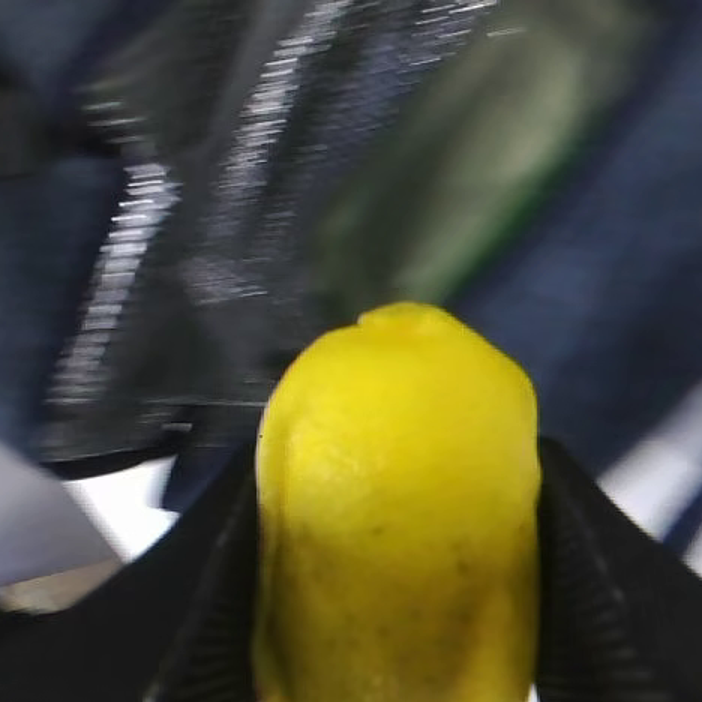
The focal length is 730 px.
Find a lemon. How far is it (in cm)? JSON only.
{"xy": [396, 461], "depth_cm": 9.1}
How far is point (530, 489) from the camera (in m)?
0.099
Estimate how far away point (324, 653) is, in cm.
8.9
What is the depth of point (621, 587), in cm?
7.6
